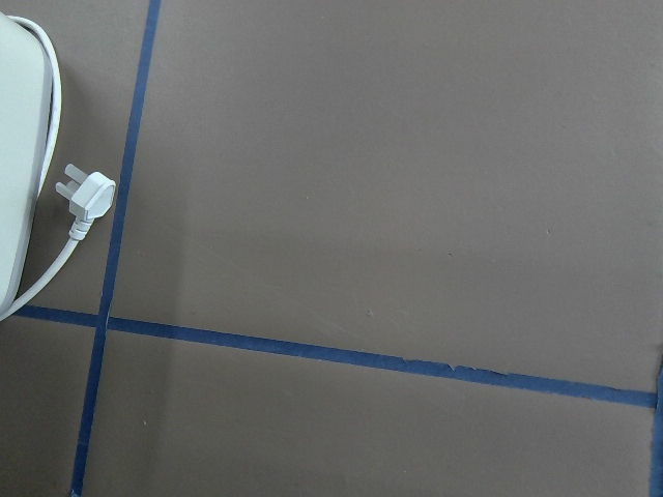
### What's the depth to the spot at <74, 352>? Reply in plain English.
Estimated at 37.8 cm.

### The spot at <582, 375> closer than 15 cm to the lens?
no

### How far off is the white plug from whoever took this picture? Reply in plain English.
I'd estimate 35.6 cm.

